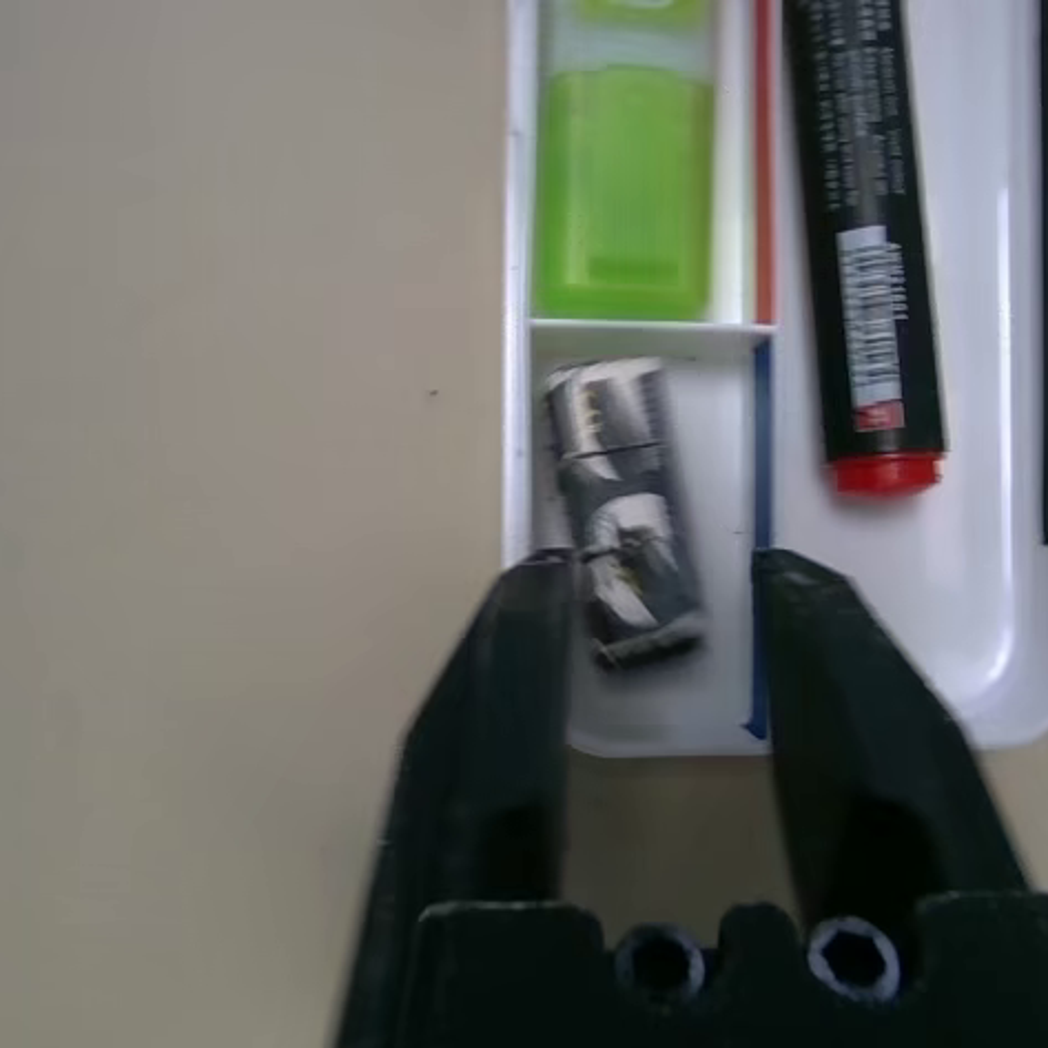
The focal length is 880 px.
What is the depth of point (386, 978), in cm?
6.2
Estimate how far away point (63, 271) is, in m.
0.131
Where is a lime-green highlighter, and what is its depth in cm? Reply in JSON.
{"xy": [630, 87], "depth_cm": 12.7}
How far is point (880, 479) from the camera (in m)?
0.128
